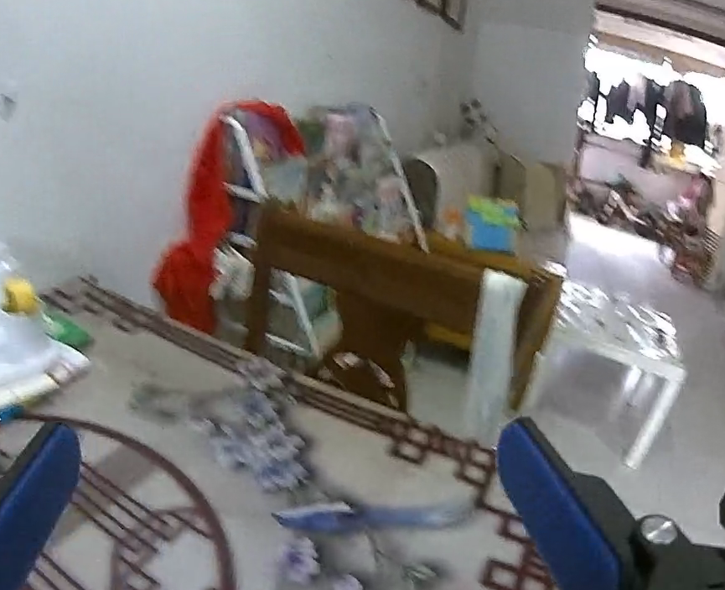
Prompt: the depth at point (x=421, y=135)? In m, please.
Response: 2.63

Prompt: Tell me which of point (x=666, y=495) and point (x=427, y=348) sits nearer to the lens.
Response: point (x=666, y=495)

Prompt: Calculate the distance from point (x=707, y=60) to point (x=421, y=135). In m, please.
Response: 4.07

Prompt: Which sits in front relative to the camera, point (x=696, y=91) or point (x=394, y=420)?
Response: point (x=394, y=420)

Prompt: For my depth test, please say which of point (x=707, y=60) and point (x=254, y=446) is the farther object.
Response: point (x=707, y=60)

